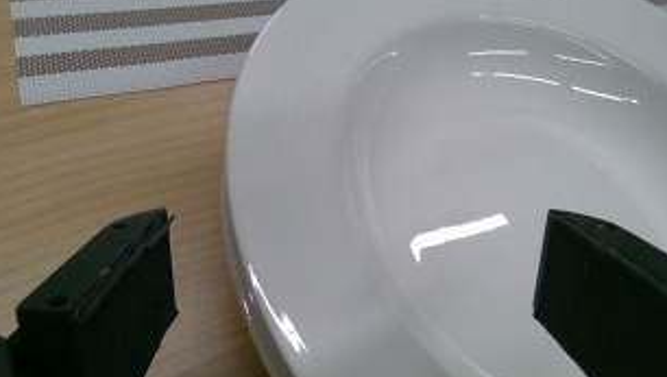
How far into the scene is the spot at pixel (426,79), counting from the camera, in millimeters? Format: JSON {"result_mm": 170}
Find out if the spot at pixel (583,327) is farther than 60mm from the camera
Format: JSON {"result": true}
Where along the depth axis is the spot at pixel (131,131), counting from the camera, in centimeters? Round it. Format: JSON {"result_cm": 17}
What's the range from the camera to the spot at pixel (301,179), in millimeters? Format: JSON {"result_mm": 116}
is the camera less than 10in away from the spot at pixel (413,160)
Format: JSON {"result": true}
